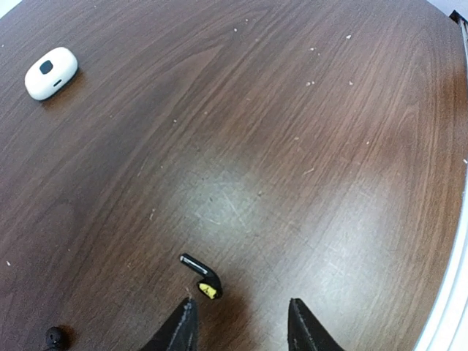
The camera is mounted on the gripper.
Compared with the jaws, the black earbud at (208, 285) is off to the left.
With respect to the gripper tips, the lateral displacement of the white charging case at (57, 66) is 16.0 cm left.
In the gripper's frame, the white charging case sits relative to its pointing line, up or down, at 11.4 cm up.
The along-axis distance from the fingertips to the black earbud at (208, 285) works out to 2.8 cm.
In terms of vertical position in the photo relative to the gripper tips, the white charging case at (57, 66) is further up.
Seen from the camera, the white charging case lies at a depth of 15.5 cm.
